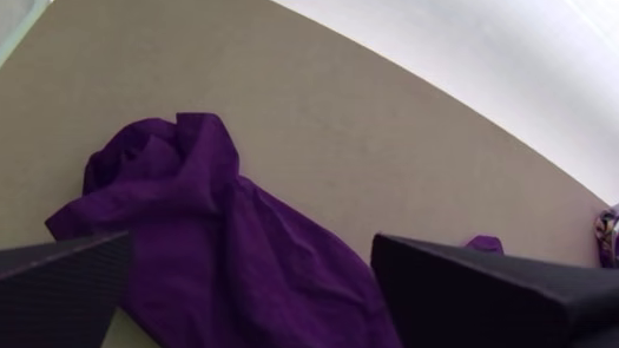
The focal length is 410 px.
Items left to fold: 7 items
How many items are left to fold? There are 7 items left to fold.
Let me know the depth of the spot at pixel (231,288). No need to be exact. ~28 cm
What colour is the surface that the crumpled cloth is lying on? The surface is beige.
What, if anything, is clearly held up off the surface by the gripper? Nothing is clearly held up off the surface by the gripper.
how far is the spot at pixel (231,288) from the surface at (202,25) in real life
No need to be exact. ~27 cm
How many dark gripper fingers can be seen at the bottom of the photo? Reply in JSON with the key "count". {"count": 2}
